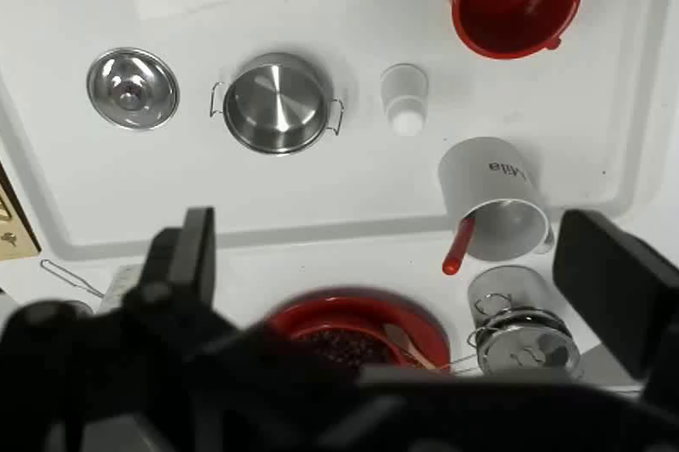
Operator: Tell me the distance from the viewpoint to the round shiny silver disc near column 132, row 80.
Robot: I'd estimate 61.9 cm.
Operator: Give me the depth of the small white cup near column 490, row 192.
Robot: Close to 56.1 cm.
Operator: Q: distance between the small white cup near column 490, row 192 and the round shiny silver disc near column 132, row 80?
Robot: Estimated: 35.3 cm.
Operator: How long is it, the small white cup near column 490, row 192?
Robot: It measures roughly 12.2 cm.
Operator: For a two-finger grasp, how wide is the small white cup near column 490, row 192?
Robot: Probably around 8.2 cm.
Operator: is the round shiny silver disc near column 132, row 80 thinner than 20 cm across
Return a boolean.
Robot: true
